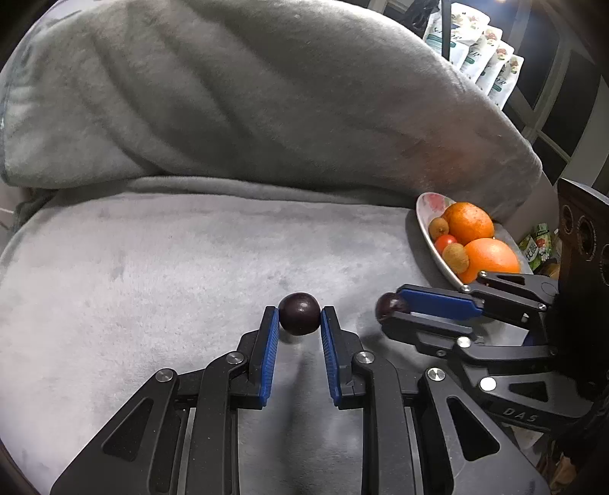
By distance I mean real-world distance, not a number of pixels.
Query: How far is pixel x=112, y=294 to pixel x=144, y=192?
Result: approximately 10.6 cm
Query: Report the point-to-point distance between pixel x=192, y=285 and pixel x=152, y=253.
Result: approximately 4.2 cm
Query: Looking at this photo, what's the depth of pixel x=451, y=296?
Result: approximately 12.1 cm
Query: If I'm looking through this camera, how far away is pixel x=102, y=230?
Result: approximately 14.2 cm
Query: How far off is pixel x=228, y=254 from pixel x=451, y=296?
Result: approximately 15.5 cm
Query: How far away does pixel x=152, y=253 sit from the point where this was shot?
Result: approximately 14.6 cm
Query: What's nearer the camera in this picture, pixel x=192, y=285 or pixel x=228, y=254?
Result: pixel x=192, y=285
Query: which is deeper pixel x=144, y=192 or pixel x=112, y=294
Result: pixel x=144, y=192
